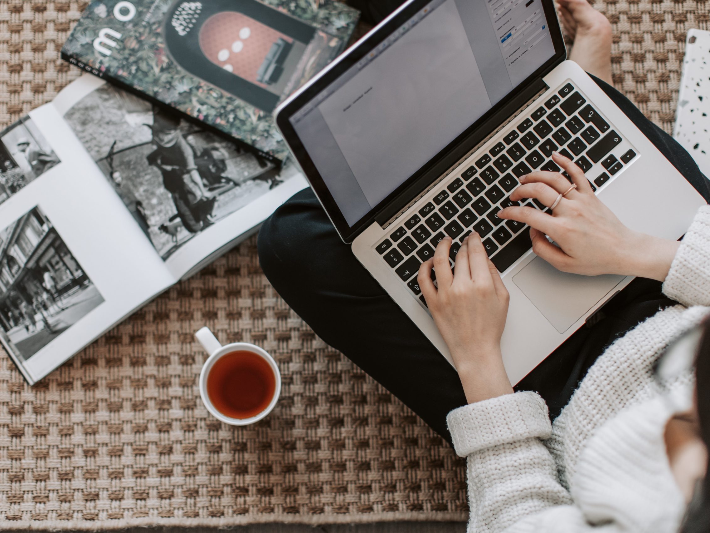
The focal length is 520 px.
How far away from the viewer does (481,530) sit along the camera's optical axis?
55cm

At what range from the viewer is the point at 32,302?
75 cm

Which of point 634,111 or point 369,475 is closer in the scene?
point 634,111

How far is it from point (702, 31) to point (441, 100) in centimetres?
57

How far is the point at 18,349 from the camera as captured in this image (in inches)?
29.6

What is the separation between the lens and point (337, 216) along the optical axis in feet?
1.77

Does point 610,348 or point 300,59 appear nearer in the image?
point 610,348

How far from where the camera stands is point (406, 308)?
60 cm

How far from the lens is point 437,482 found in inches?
31.4

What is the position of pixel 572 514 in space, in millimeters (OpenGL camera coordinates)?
(205, -233, -485)

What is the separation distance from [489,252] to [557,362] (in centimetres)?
16

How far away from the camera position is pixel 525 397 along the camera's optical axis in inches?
22.1

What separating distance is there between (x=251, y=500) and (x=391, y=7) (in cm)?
77

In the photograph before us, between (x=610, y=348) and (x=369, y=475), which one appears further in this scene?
(x=369, y=475)

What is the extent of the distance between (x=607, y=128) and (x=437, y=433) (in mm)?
434

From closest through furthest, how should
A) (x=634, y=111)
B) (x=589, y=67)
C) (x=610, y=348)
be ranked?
(x=610, y=348) → (x=634, y=111) → (x=589, y=67)

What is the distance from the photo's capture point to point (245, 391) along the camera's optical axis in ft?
2.33

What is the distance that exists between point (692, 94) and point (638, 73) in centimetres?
9

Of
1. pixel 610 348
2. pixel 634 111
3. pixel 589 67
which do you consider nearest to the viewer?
pixel 610 348

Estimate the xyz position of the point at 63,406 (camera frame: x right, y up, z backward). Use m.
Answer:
(-0.45, -0.21, -0.79)

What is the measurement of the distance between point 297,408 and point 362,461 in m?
0.13

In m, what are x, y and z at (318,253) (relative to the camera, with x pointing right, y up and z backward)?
(-0.05, 0.02, -0.64)

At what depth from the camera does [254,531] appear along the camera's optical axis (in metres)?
0.80
